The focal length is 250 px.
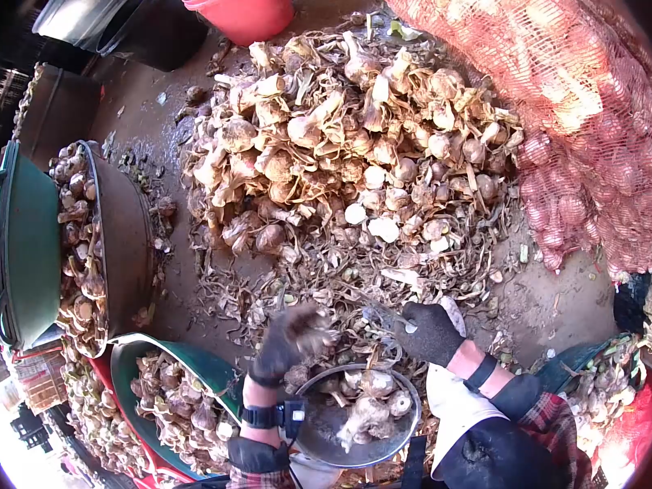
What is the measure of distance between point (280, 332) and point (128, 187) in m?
0.59

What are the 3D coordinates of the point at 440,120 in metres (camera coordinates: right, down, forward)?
(0.202, -0.220, 0.371)

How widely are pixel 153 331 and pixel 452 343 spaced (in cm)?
83.5

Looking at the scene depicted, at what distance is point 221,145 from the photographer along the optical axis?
1.313 ft

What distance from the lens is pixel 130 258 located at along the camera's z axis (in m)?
0.48

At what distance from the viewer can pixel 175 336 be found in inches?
24.22

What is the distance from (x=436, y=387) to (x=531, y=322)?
0.29 metres

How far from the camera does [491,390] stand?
23.7cm

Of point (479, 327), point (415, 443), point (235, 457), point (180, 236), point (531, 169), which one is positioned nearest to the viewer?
point (235, 457)

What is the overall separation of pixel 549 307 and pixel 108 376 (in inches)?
47.84

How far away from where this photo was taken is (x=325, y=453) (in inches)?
16.96

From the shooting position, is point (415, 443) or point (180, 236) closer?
point (415, 443)

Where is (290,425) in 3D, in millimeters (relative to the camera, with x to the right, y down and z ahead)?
(-50, 266, 295)

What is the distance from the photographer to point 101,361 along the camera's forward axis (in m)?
0.44

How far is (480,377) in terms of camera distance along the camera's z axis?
254 millimetres

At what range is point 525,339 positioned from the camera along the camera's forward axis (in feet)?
1.37

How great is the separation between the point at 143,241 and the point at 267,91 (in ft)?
1.65

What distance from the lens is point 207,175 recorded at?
1.323 ft

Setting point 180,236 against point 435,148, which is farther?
point 180,236

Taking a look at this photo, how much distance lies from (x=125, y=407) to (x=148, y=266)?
481mm

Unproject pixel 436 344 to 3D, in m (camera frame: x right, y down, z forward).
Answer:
(0.152, 0.136, 0.301)

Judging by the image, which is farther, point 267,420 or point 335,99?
point 335,99

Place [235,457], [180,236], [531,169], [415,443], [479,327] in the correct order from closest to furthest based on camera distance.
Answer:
[235,457] < [415,443] < [531,169] < [479,327] < [180,236]
